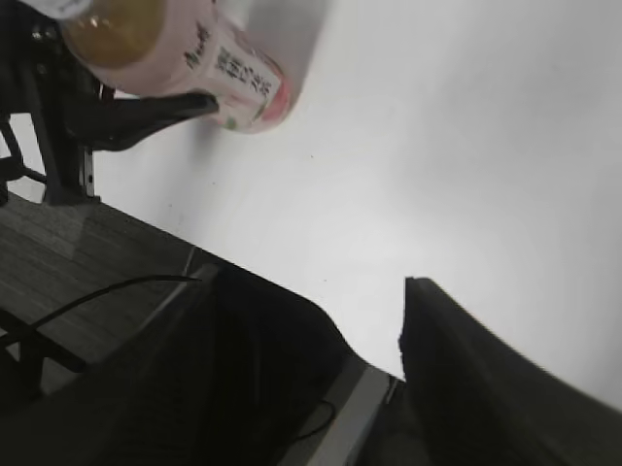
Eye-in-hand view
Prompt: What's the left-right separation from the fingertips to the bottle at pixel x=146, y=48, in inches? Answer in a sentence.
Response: The left/right gap between the gripper fingers and the bottle at pixel x=146, y=48 measures 2.5 inches to the left.

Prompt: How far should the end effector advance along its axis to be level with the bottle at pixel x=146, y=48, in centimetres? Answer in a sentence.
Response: Ignoring sideways offset, the bottle at pixel x=146, y=48 is ahead of the fingertips along the gripper's axis by 10.7 centimetres.

